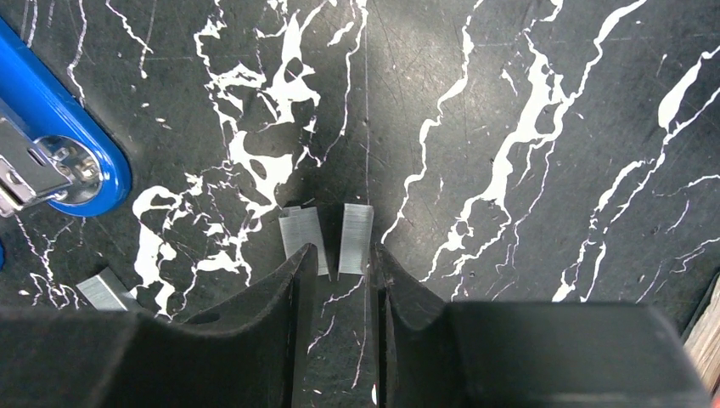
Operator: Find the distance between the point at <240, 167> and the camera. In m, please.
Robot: 0.156 metres
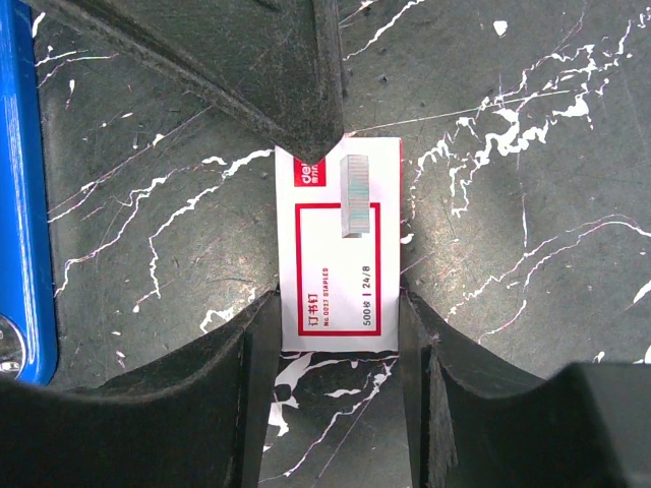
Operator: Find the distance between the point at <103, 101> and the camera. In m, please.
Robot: 0.152 metres
